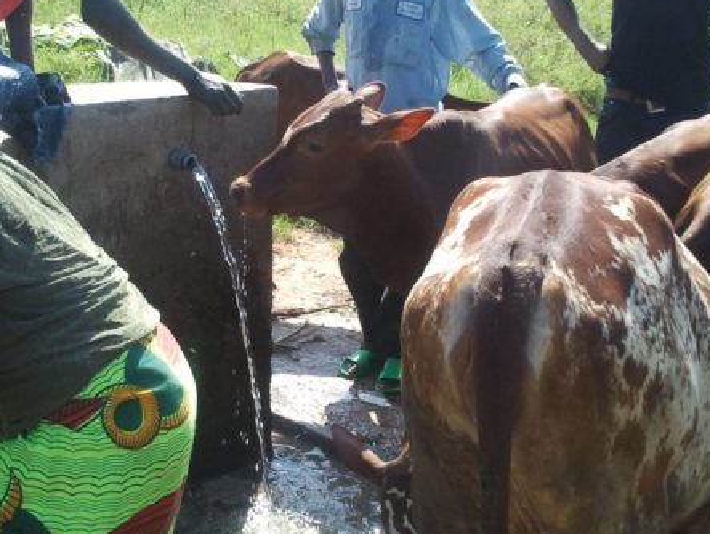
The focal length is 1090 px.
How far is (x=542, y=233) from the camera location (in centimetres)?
270

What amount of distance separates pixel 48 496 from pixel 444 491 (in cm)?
107

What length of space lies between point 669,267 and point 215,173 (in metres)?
1.89

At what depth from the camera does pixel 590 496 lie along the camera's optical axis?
257 cm

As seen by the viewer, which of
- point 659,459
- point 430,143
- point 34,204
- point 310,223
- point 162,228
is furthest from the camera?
point 310,223

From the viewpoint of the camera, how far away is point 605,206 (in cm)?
291

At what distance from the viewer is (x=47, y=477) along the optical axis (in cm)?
221

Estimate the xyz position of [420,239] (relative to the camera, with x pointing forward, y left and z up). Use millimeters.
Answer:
(4778, -284, 120)

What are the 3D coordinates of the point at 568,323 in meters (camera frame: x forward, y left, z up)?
(2.49, -0.48, -0.13)

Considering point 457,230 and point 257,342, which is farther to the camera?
point 257,342

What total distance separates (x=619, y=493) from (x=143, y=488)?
1.11 m

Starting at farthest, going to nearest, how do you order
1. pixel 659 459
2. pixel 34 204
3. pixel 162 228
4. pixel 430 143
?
pixel 430 143, pixel 162 228, pixel 659 459, pixel 34 204

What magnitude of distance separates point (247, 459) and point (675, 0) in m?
3.06

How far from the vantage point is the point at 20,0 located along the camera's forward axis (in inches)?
145

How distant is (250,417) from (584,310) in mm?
2232

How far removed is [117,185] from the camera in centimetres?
371

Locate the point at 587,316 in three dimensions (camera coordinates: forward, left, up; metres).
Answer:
(2.52, -0.53, -0.11)

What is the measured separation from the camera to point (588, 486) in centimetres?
256

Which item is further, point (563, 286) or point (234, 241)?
point (234, 241)

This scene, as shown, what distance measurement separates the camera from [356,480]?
4388 millimetres

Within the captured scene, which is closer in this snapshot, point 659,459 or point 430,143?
point 659,459

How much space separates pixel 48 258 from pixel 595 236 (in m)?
1.33

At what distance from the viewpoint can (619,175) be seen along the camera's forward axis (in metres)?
4.69
